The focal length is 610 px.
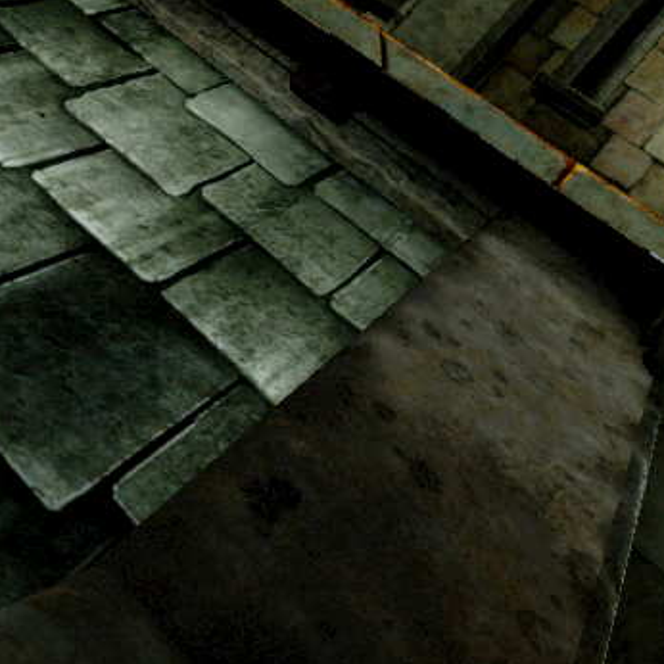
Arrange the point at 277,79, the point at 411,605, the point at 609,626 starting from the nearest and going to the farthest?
the point at 411,605 → the point at 609,626 → the point at 277,79

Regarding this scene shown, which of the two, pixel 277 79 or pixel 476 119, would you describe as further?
pixel 277 79

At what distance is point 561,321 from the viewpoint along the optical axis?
1823 mm

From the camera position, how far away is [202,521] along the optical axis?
954mm

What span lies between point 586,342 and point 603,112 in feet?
8.95

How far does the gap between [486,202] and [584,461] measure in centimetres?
110

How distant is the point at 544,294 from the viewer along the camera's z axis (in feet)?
6.19

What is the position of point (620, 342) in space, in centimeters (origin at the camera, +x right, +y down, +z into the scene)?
(84, 2, 189)

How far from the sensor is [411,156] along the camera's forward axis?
2.22 metres

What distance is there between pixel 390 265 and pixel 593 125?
293 cm

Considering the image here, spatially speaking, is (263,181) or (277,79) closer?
(263,181)

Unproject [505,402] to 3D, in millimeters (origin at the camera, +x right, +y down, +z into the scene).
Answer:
(395, 154, 1467)

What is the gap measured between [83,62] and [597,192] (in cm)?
170

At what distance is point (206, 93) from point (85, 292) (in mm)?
978

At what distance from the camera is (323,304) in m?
1.63

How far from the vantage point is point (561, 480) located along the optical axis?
137 cm

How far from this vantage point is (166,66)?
6.58 feet

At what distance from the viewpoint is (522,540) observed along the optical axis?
1.21 m

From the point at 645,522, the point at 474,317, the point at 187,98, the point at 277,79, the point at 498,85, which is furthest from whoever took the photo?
the point at 498,85

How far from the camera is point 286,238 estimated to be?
172 cm

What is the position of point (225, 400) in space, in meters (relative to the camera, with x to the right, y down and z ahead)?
(-0.23, 0.14, 1.32)

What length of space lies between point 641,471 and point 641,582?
0.44m

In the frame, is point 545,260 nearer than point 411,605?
No
